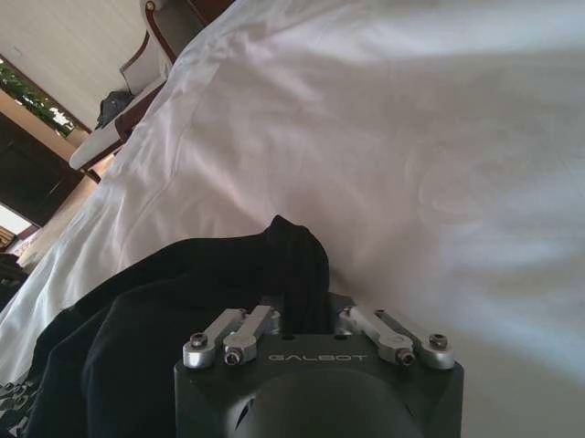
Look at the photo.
How far away does the point at x=221, y=218 sit from the point where this was shot?
Answer:
0.334m
Give me the depth of the point at x=139, y=213.
Answer:
0.452m
Can you tell how far the point at x=58, y=308 is from the camera?
Answer:
0.413m
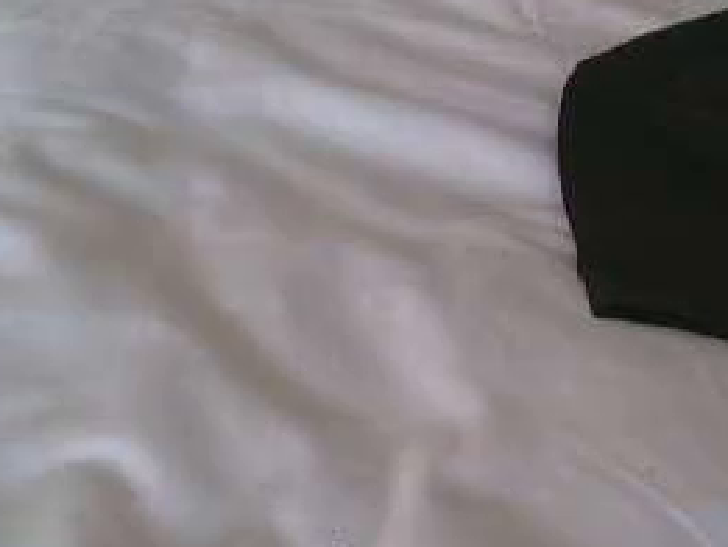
How far away does the point at x=467, y=207 sit from the point where this was shot?
Answer:
0.450m
Give me the depth of the point at x=456, y=29.
Answer:
0.680m
Can you tell how far the point at x=68, y=60 is from the camera?
Answer:
0.626m
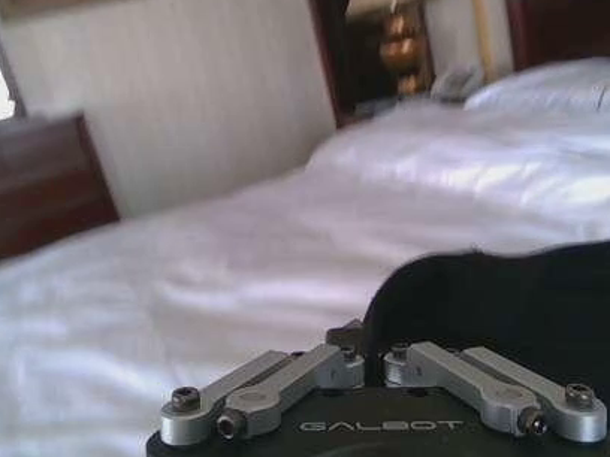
How far away does the point at x=153, y=280 sit from the point where this was shot?
Answer:
1.156m
Give me the depth of the point at x=447, y=100.
Answer:
2.322m
Can you tell how far the point at x=11, y=33 is from the camera?
Answer:
3.096m
